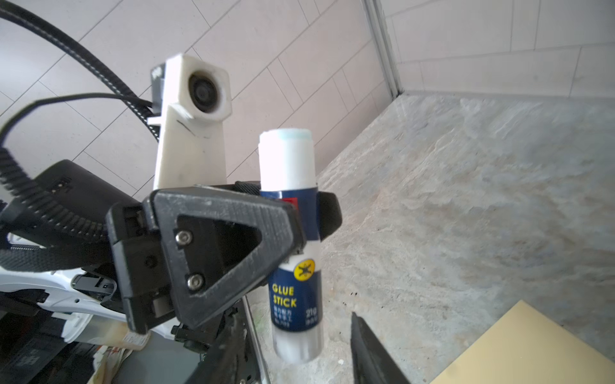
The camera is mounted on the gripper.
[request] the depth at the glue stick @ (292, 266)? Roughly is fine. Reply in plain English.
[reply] That's 9 cm.
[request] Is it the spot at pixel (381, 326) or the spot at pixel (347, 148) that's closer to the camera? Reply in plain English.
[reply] Pretty sure it's the spot at pixel (381, 326).
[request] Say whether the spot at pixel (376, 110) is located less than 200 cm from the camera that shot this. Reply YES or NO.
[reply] YES
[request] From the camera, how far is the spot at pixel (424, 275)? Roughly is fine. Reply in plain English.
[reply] 35 cm, roughly.
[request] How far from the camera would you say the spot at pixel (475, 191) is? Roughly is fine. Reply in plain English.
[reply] 38 cm.
